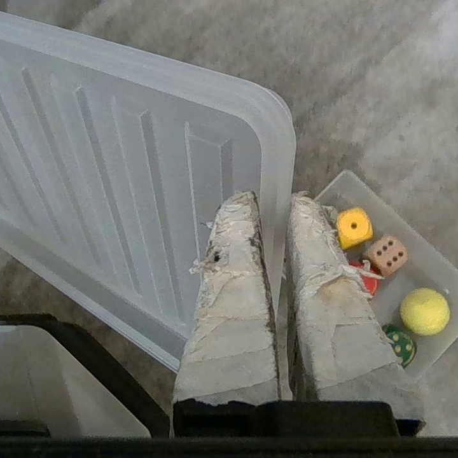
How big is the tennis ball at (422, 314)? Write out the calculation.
Real size ~ 6.5 cm
Endpoints: (412, 331), (437, 292)
Size in the image = sqrt((437 - 412)**2 + (331 - 292)**2) = 46 px
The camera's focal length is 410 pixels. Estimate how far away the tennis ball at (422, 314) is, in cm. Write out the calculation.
Distance from the camera = focal length * real size / size in the image = 410 * 6.5 / 46 = 57.9 cm
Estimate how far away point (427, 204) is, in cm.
66.5
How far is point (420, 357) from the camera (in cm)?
56.5
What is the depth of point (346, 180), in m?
0.604
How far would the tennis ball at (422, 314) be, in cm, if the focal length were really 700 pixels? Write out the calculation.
Distance from the camera = focal length * real size / size in the image = 700 * 6.5 / 46 = 98.9 cm
